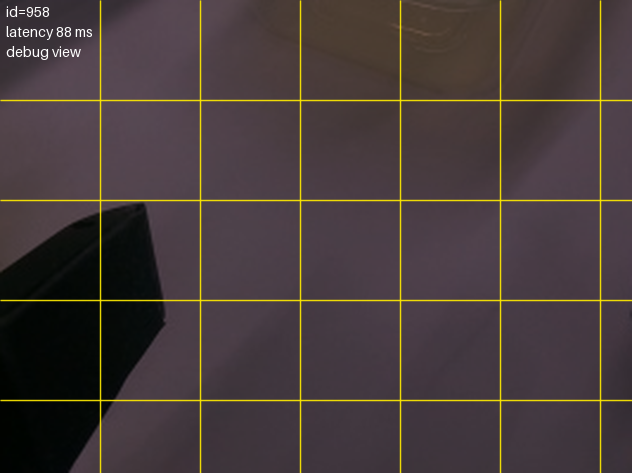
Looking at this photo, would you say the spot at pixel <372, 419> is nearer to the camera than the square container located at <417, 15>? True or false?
true
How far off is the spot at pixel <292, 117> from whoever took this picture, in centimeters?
The camera is 15.9 cm from the spot at pixel <292, 117>.
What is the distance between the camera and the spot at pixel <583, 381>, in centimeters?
Roughly 11.3 cm from the viewpoint.
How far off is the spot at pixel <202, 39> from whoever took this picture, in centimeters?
Around 17.9 cm.
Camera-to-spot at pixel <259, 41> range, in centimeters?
17.5 cm.
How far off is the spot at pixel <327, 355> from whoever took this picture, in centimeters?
The spot at pixel <327, 355> sits about 12.5 cm away.
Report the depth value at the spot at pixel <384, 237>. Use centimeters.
Roughly 13.7 cm.
